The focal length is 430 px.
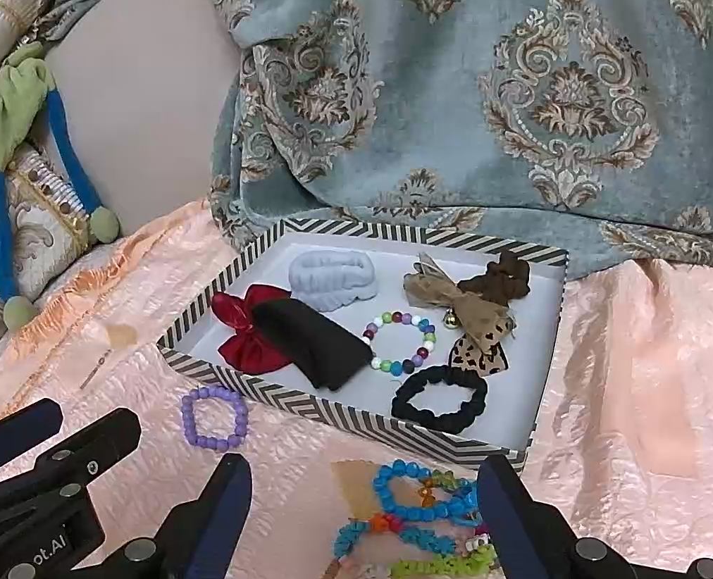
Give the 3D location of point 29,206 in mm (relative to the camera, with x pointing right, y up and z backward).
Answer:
(-635, 191, -669)

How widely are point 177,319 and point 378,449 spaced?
23.5cm

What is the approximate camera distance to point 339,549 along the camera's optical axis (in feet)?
0.736

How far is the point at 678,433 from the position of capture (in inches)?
9.47

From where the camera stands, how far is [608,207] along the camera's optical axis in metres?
0.426

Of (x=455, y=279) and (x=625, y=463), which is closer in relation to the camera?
(x=625, y=463)

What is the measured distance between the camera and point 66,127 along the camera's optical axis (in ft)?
2.390

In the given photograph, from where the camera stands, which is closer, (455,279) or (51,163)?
(455,279)

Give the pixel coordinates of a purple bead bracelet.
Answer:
[215, 417]

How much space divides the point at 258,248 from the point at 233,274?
0.154 ft

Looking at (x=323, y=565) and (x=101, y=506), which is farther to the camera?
(x=101, y=506)

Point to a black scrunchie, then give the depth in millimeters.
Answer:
[438,399], 308 millimeters

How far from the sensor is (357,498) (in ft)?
0.845

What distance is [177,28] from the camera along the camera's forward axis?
1.859 feet

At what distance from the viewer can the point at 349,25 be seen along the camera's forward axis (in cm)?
49.7

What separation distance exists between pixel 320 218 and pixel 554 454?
1.313 feet

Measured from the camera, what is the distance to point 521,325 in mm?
357

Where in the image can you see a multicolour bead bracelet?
(399, 339)

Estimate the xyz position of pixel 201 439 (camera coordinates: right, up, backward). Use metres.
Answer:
(-0.123, -0.115, -0.310)

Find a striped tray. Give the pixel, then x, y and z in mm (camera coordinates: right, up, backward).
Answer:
(346, 413), at (-6, -82, -280)

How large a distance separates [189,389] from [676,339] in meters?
0.436
